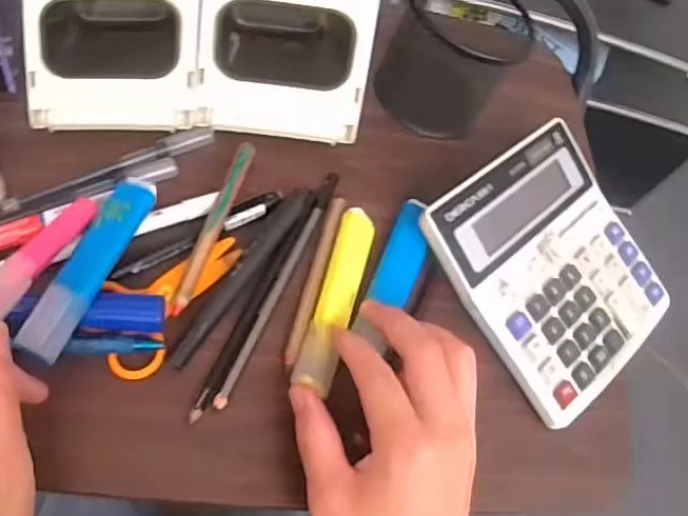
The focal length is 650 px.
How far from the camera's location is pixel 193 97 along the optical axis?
1.280ft

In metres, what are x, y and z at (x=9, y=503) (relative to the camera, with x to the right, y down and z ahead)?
(-0.133, 0.098, 0.222)

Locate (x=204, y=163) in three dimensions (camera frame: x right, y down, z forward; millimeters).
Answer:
(-86, -61, 401)

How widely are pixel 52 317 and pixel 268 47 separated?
267 mm

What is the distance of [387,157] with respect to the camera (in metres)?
0.445

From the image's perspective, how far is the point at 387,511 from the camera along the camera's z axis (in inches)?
11.40

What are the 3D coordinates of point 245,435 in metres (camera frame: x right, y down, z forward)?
(-0.053, 0.097, 0.342)

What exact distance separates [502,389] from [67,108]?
32.8cm

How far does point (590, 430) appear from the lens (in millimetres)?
433

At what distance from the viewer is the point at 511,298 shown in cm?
40.4

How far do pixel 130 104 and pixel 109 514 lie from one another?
1.144ft

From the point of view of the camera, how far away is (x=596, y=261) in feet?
1.441

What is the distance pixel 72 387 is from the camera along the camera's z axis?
0.328 meters

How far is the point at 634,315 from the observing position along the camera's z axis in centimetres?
43.7

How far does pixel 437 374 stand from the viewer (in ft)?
1.057

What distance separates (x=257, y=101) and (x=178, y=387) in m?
0.184
